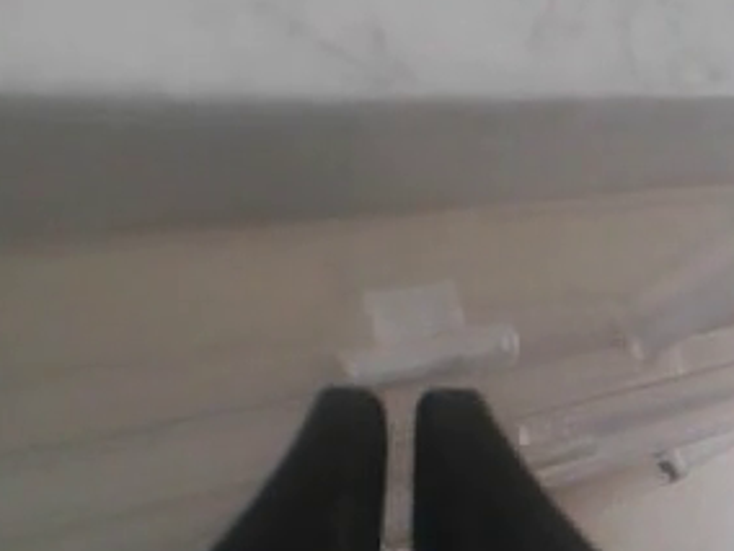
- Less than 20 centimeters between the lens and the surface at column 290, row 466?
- Yep
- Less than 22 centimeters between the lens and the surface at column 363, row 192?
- Yep
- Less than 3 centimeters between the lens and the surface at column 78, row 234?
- Nope
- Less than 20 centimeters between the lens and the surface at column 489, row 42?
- Yep
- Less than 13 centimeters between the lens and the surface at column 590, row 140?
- Yep
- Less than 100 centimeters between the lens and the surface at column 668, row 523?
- Yep
